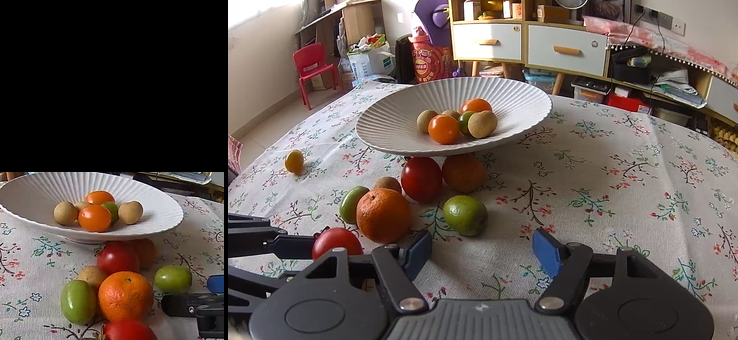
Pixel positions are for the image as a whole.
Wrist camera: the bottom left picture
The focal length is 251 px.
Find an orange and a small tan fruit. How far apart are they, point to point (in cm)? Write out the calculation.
Orange: at (125, 295), depth ≈ 17.2 cm
Small tan fruit: at (92, 276), depth ≈ 19.4 cm
Gap across the image ≈ 3.0 cm
Depth gap = 19.4 - 17.2 = 2.2 cm
Total distance = √(gap across the image² + depth gap²) = √(3.0² + 2.2²) = 3.7 cm
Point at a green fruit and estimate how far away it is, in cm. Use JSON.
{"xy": [79, 302], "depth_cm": 17.1}
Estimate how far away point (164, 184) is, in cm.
120.5
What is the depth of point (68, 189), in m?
0.31
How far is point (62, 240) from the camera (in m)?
0.25
